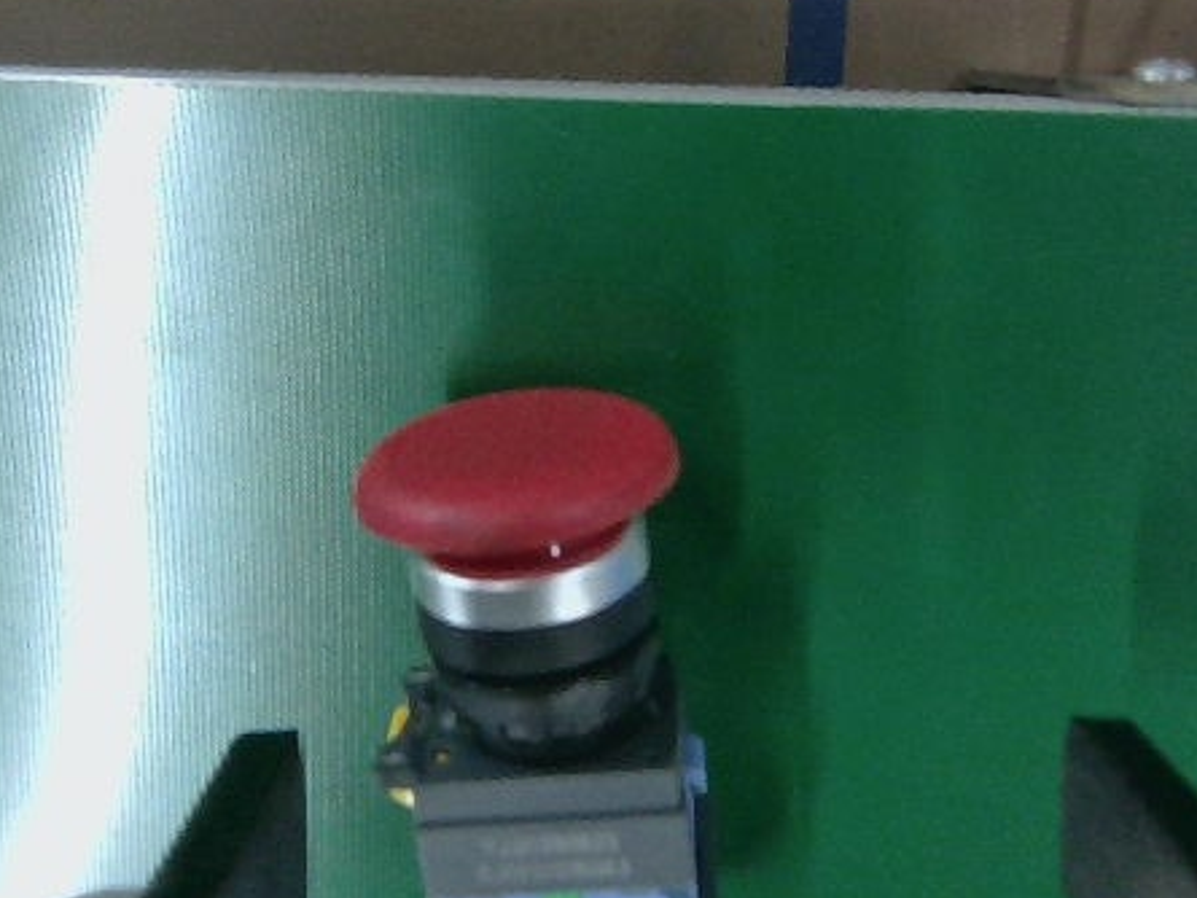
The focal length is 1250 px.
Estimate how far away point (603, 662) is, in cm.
15.0
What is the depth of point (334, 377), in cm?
16.9
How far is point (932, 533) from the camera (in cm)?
16.9
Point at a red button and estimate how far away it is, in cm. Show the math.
Location: (528, 479)
Endpoints: (355, 499), (676, 467)
Size in pixels = √((676 - 355)² + (499 - 467)²) = 323 px
Real size ≈ 3.8 cm
Depth = focal length · real size / size in pixels = 1250 · 3.8 / 323 = 14.7 cm
